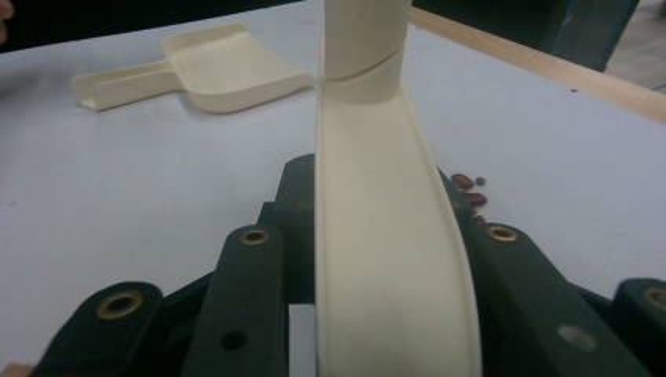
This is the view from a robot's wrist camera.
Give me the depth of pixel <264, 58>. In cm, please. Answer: The depth is 35.5 cm.
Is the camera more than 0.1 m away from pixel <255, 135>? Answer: Yes
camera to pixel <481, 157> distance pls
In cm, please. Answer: Approximately 22.1 cm.
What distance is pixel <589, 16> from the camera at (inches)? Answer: Close to 52.9 in.
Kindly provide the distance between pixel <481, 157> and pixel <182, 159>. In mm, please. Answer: roughly 199 mm
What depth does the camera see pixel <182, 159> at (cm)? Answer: The camera is 23.3 cm from pixel <182, 159>.
